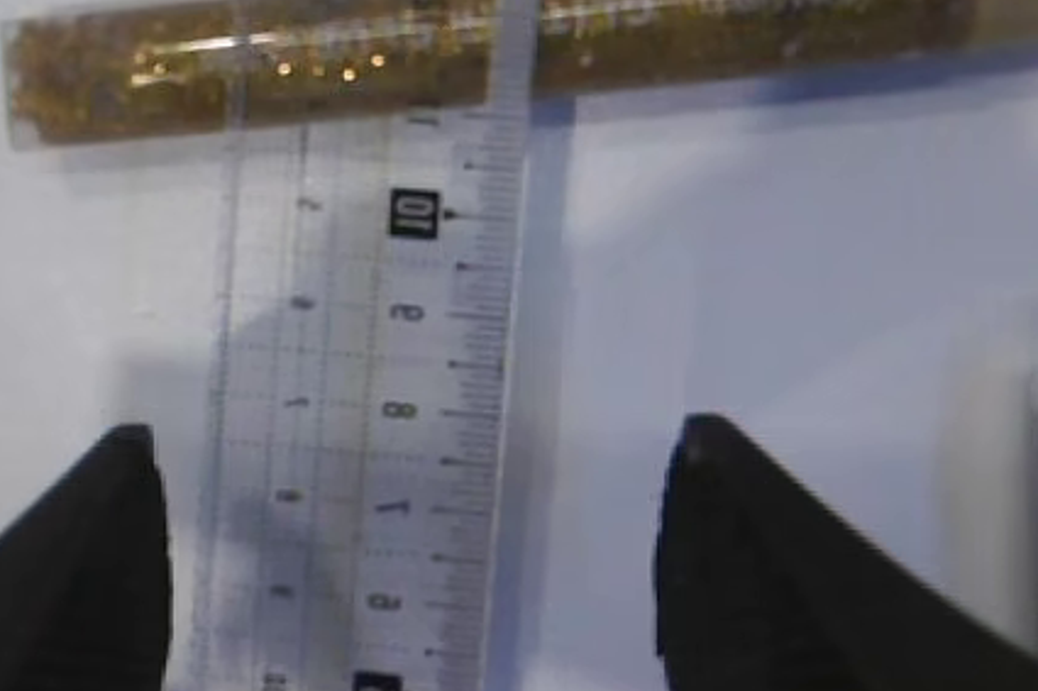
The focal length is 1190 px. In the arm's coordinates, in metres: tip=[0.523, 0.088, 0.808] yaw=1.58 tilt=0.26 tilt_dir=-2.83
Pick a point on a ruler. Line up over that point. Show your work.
Ruler: pixel (391, 277)
Where the gripper would land: (406, 452)
Offset right in the picture ≈ -0.002 m
Offset up in the picture ≈ 0.017 m
Picture right, in the arm's axes = (cos(yaw), sin(yaw)) = (cos(1.58), sin(1.58)) = (-0.009, 1.000)
Picture up, in the arm's axes = (-sin(yaw), cos(yaw)) = (-1.000, -0.009)
Move = offset right × picture right + offset up × picture up = -0.002 × (-0.009, 1.000) + 0.017 × (-1.000, -0.009) = (-0.017, -0.002) m
Goal = tip + move = (0.523, 0.088) + (-0.017, -0.002) = (0.506, 0.086) m
Length of the move = √((-0.017)² + (-0.002)²) = 0.017 m
Lined up before moving (within 0.02 m)? 0.017 < 0.02, so yes
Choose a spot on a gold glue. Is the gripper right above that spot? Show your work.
Gold glue: pixel (487, 30)
Where the gripper would land: (406, 452)
Offset right in the picture ≈ 0.008 m
Offset up in the picture ≈ 0.042 m
Picture right, in the arm's axes = (cos(yaw), sin(yaw)) = (cos(1.58), sin(1.58)) = (-0.009, 1.000)
Picture up, in the arm's axes = (-sin(yaw), cos(yaw)) = (-1.000, -0.009)
Move = offset right × picture right + offset up × picture up = 0.008 × (-0.009, 1.000) + 0.042 × (-1.000, -0.009) = (-0.042, 0.008) m
Goal = tip + move = (0.523, 0.088) + (-0.042, 0.008) = (0.481, 0.096) m
Length of the move = √((-0.042)² + 0.008²) = 0.043 m
Lined up (within 0.02 m)? 0.043 ≥ 0.02, so no
